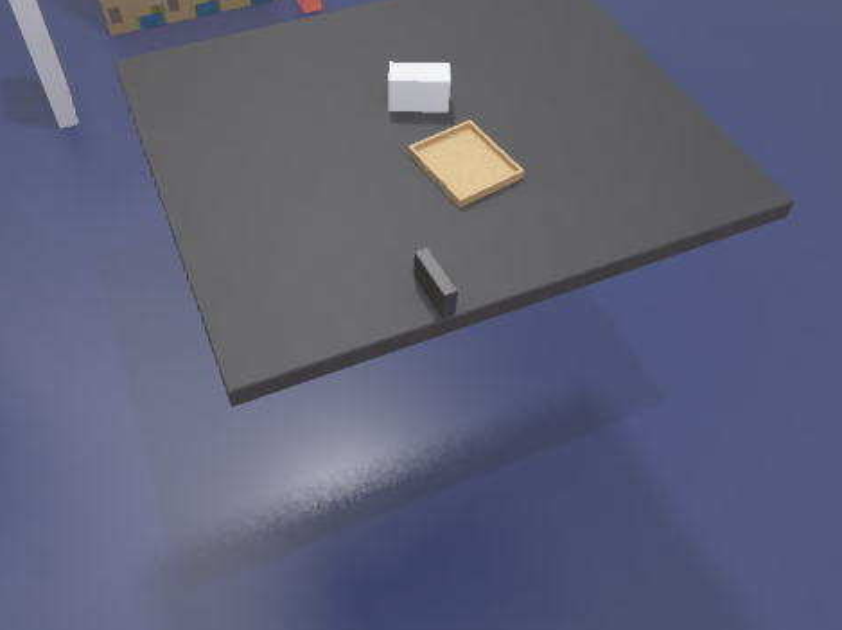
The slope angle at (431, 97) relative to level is 90 degrees.
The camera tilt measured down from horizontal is 53 degrees.
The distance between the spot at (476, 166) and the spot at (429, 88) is 0.13 meters.
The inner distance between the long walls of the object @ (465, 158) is 0.09 meters.
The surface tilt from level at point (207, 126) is 0 degrees.
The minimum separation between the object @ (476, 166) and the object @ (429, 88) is 0.04 meters.
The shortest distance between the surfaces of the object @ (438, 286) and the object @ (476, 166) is 0.11 meters.
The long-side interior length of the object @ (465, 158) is 0.11 meters.
